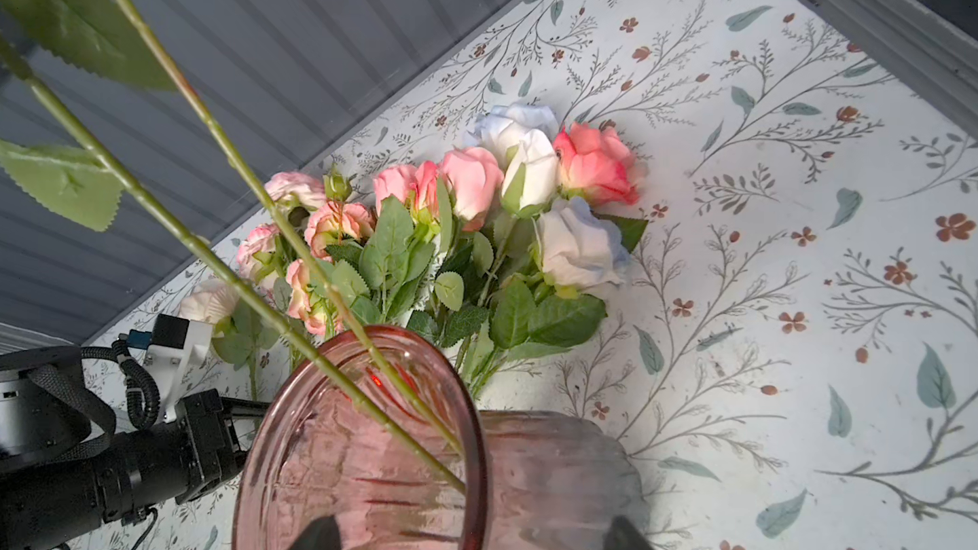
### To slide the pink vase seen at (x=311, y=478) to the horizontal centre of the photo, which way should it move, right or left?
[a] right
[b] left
[a]

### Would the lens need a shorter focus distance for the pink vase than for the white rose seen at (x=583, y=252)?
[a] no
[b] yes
[b]

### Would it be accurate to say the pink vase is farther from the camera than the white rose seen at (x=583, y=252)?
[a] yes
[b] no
[b]

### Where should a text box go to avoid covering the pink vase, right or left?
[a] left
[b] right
[b]

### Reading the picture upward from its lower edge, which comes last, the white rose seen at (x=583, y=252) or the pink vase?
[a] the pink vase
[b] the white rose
[b]

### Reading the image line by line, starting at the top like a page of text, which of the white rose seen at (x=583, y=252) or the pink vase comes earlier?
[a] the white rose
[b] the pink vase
[a]

